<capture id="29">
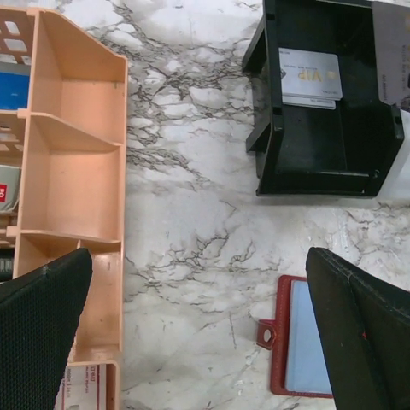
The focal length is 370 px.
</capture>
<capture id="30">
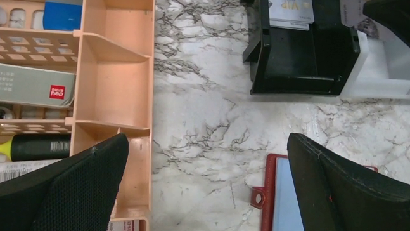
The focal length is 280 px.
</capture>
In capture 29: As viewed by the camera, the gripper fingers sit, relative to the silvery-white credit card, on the left.
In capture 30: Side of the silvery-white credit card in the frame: right.
